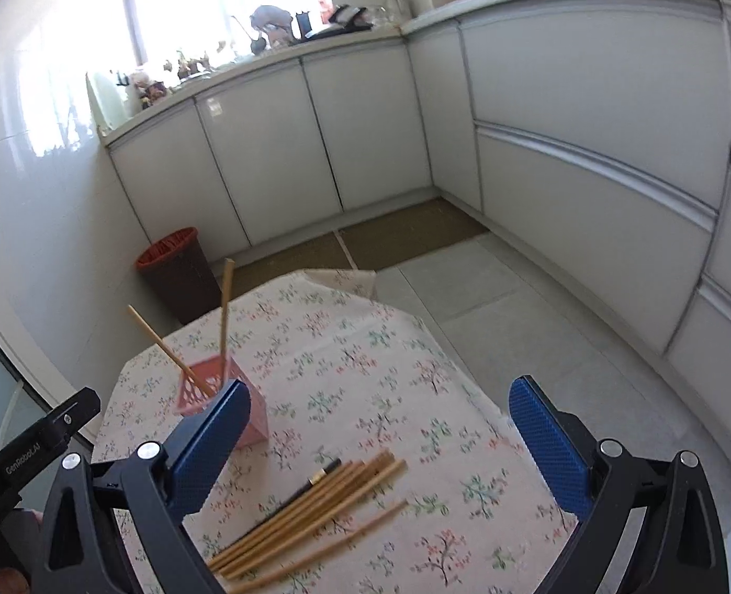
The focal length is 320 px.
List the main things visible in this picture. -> There are wooden sticks, a pink holder, a flower-patterned tablecloth, a dark bin, white cabinets, brown floor mats, a grey tiled floor and a gripper with blue pads.
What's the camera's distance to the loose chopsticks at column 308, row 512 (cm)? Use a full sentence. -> The loose chopsticks at column 308, row 512 is at a depth of 27.1 cm.
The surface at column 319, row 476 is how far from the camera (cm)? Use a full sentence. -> Seen from the camera, the surface at column 319, row 476 lies at a depth of 30.6 cm.
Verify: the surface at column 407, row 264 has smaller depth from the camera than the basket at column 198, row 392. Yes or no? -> No
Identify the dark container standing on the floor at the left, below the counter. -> It is a dark brown bin with a reddish rim or lining.
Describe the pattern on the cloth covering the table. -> Small red and green floral sprigs on white
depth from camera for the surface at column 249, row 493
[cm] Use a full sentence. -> The surface at column 249, row 493 appears at a camera distance of 30.5 cm.
